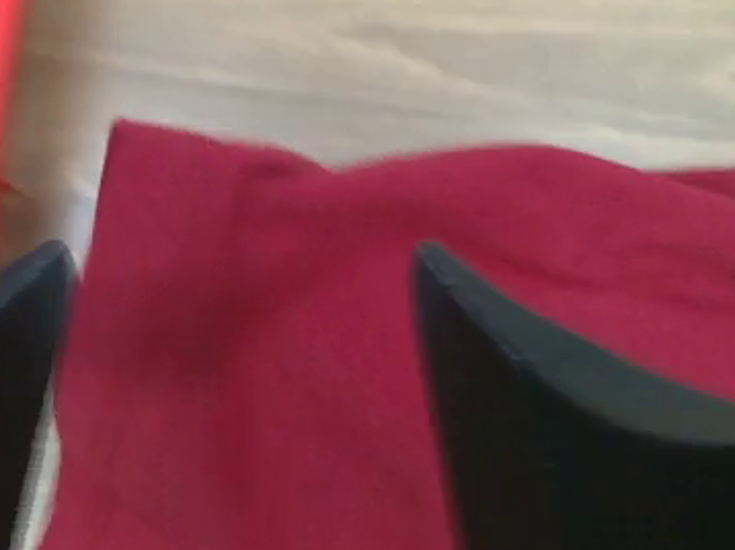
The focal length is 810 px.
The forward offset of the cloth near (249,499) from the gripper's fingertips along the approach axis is 0.9in.
